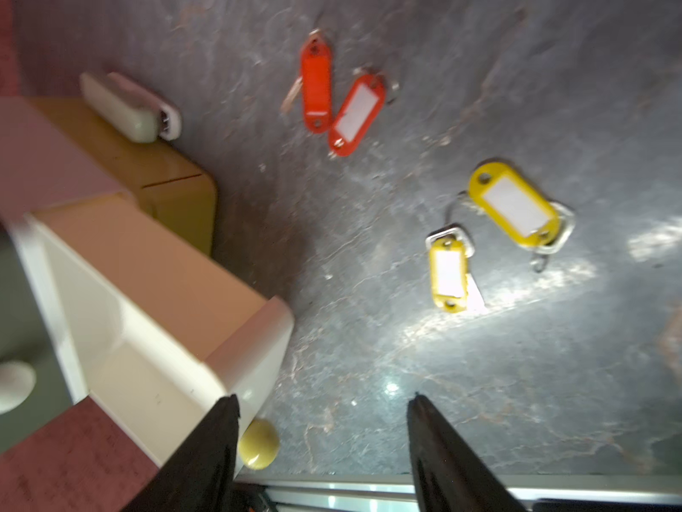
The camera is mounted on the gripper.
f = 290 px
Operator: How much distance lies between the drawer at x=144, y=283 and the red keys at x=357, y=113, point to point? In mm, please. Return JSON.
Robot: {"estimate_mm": 157}
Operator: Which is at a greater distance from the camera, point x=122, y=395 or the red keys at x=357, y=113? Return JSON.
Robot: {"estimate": "point x=122, y=395"}
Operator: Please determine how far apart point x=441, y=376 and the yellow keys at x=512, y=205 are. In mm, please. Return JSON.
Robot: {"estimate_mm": 127}
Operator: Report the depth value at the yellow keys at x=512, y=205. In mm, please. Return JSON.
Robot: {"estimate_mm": 158}
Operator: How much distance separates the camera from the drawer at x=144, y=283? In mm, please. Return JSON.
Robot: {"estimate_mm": 155}
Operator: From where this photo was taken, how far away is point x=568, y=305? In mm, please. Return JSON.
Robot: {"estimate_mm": 165}
